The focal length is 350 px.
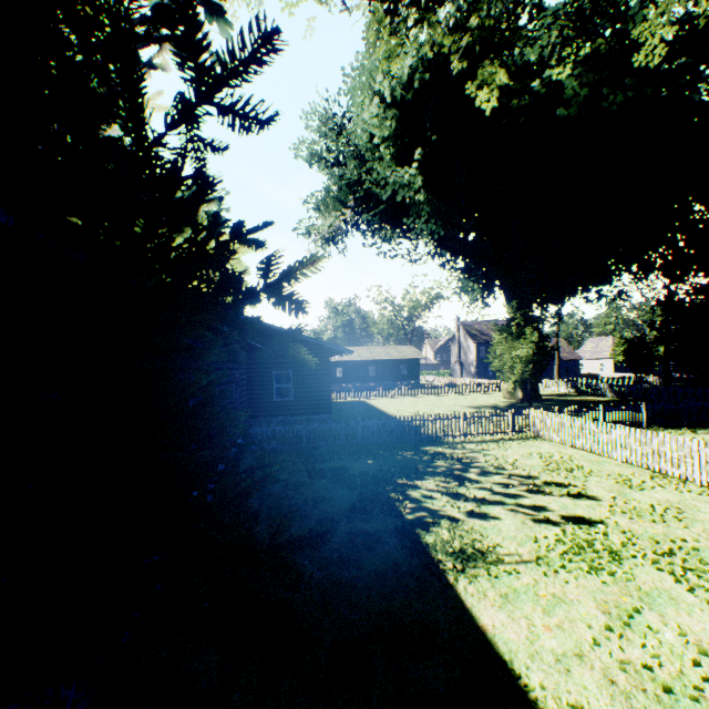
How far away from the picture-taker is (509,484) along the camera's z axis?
10.7m

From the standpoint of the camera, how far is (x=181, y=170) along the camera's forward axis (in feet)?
5.31

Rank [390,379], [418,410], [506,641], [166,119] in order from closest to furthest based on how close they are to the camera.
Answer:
[166,119], [506,641], [418,410], [390,379]

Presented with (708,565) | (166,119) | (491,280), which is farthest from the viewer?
(491,280)

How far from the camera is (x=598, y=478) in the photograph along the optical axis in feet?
36.0

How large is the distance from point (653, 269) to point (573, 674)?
48.2 m

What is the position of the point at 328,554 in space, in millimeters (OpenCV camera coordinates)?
(-516, 3962, 7023)

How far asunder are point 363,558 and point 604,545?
475 cm

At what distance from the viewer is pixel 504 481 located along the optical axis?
36.0 feet

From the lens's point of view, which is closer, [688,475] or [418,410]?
[688,475]

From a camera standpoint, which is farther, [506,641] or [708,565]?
[708,565]

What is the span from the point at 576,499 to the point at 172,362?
1057cm

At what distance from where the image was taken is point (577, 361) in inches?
2547

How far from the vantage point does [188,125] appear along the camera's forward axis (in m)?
1.53

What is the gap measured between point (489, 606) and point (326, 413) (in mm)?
14549

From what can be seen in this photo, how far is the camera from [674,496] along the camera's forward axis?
9.33 metres

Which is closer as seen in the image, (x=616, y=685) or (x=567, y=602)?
(x=616, y=685)

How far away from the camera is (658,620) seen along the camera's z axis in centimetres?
498

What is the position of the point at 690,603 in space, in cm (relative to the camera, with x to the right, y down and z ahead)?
(505, 374, 533)

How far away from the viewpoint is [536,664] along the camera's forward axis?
4.34m

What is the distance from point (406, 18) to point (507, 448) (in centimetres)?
1459

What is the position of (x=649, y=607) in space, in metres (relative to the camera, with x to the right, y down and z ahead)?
(4.38, 3.75, 5.25)

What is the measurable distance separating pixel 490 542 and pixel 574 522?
2352 mm
